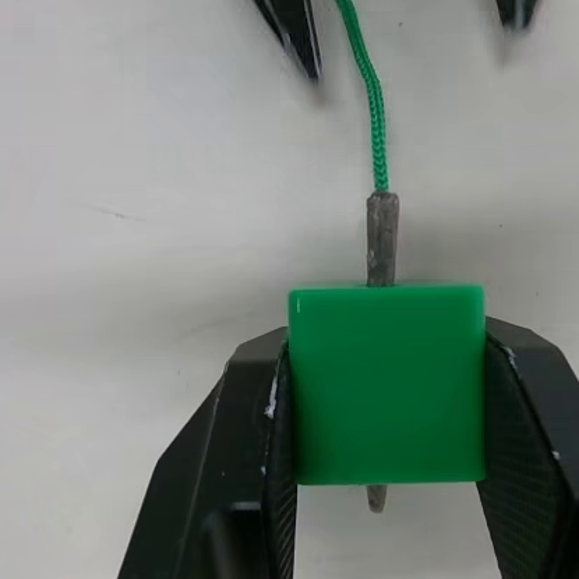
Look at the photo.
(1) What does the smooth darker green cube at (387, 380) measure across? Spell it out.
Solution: Three centimetres.
